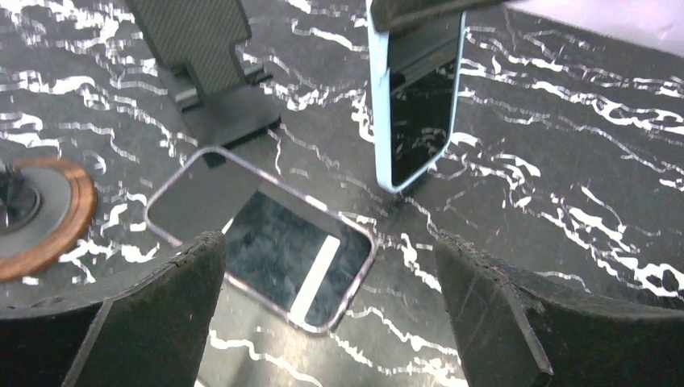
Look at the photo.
### What's the distance from my viewpoint to the spot at pixel [287, 151]? [cm]
It's about 27.9 centimeters away.

### What is the distance between the camera and the spot at pixel [56, 98]? [cm]
Estimated at 29.8 centimeters.

### How far does the spot at pixel [235, 311] lie from the point of view of this shot? [cm]
About 21.6 centimeters.

### Now determine: the spot at pixel [152, 40] or the spot at pixel [448, 43], which is farther from the camera?
The spot at pixel [152, 40] sits farther back.

